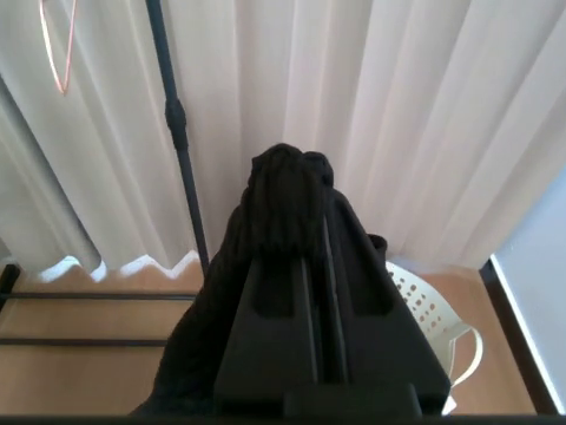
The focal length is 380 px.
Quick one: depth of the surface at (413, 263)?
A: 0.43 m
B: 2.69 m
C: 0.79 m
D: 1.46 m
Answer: D: 1.46 m
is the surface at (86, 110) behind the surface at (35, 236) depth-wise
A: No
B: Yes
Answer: A: No
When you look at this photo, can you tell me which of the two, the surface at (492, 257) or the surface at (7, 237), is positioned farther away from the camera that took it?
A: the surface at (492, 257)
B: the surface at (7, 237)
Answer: A: the surface at (492, 257)
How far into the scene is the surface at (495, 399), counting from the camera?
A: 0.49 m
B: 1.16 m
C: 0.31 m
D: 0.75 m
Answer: B: 1.16 m
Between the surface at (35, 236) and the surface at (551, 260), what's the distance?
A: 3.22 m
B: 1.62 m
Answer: B: 1.62 m
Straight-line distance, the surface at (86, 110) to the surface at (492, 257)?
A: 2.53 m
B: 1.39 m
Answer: B: 1.39 m
